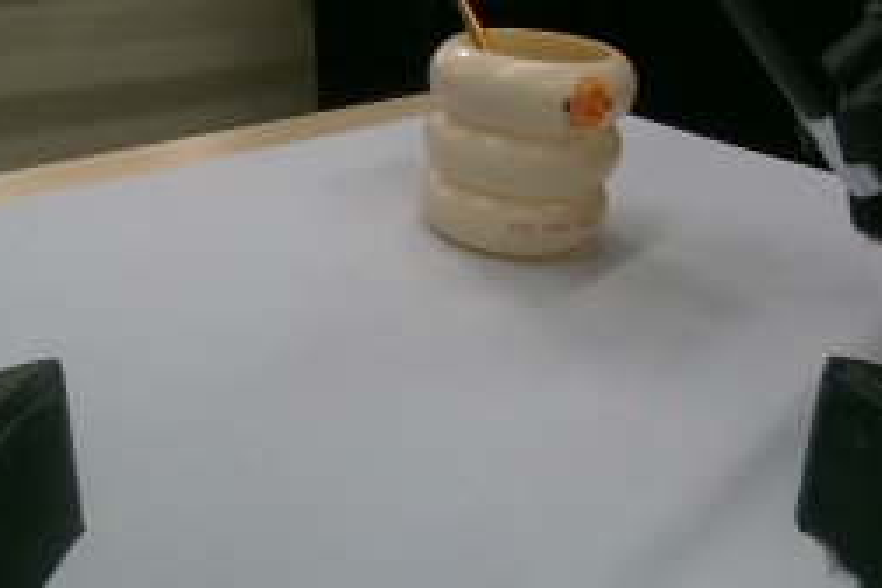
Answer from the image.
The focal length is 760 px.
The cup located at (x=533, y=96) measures 97 millimeters across.
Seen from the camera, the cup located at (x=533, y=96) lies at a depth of 343 millimeters.
